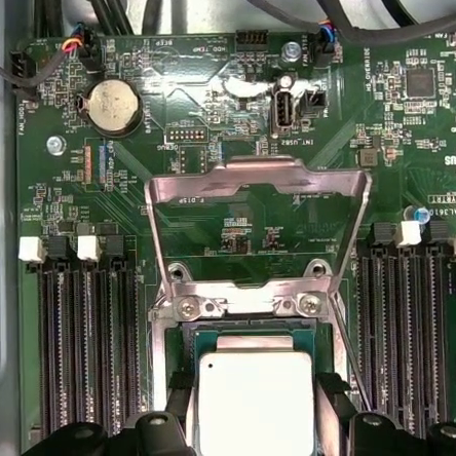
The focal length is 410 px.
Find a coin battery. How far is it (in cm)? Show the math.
Location: (115, 105)
Opposite edges: (96, 83), (129, 133)
Apparent span = √((129 − 96)² + (133 − 83)²) = 60 px
Real span ≈ 2.2 cm
Distance = focal length × real span ÷ apparent span = 410 × 2.2 ÷ 60 = 15.0 cm
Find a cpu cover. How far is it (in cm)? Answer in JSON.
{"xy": [257, 178], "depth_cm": 10.9}
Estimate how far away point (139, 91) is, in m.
0.161
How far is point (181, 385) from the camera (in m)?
0.134
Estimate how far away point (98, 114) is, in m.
0.155
